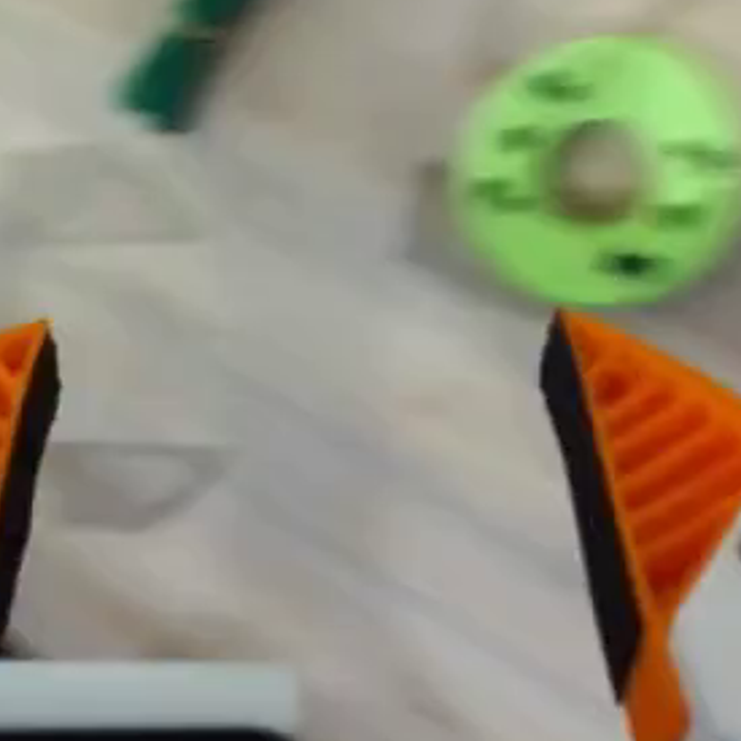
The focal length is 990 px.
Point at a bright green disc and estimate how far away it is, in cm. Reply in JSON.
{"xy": [621, 84], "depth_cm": 30.9}
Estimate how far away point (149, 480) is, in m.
0.46
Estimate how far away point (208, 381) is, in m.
0.43
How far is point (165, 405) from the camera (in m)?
0.45
